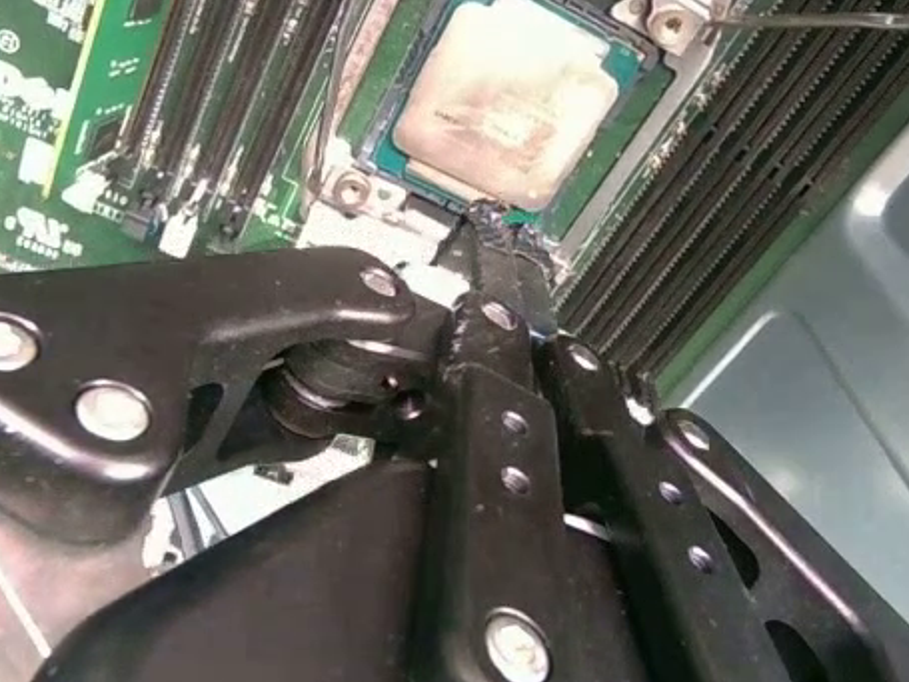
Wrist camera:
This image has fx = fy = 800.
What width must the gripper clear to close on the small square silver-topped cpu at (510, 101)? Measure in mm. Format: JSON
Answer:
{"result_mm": 43}
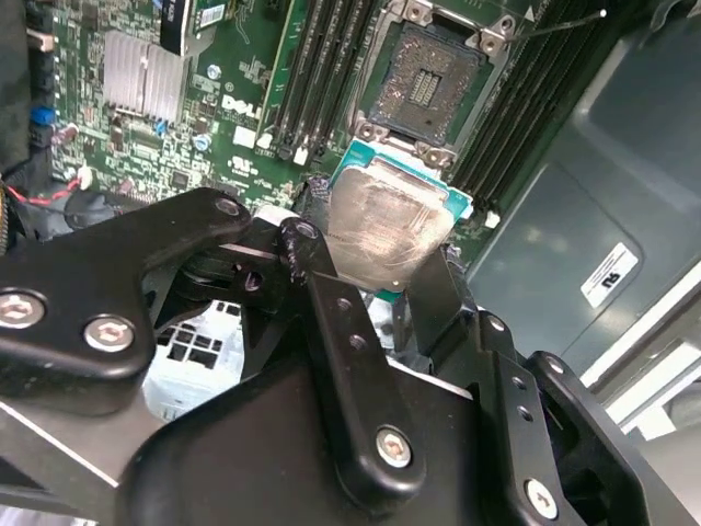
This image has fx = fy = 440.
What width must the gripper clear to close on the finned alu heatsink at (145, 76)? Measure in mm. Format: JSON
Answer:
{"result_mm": 46}
